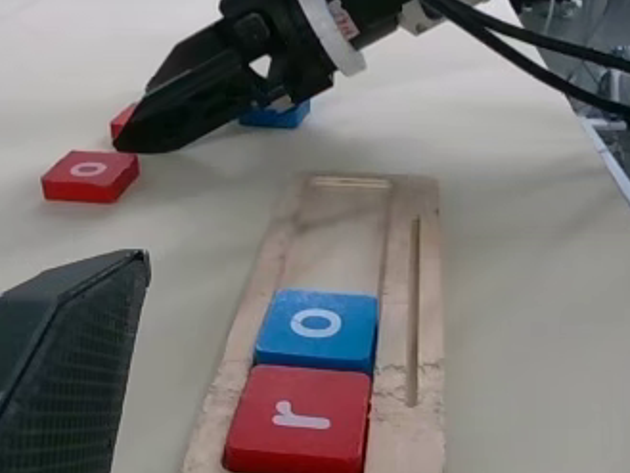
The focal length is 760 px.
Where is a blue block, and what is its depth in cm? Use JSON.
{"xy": [316, 330], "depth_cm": 20.0}
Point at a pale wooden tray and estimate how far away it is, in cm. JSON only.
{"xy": [355, 234], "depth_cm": 26.1}
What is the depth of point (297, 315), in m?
0.21
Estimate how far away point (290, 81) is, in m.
0.33
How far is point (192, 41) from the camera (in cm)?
32.4
